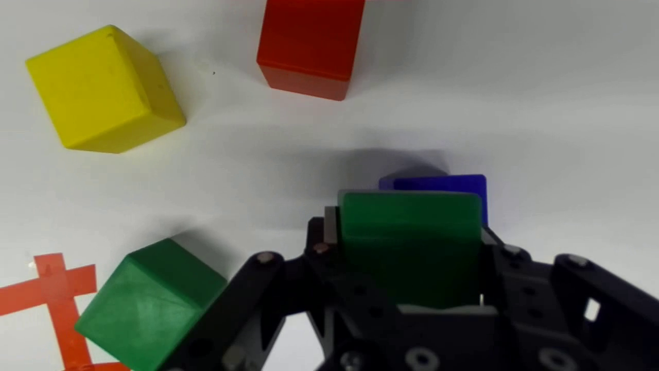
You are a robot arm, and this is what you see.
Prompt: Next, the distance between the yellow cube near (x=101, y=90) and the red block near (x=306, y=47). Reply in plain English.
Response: I get 10.7 cm.

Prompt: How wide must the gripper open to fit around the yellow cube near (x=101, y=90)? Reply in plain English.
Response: roughly 6.7 cm

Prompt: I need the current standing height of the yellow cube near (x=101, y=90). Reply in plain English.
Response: Its top is 5.0 cm up.

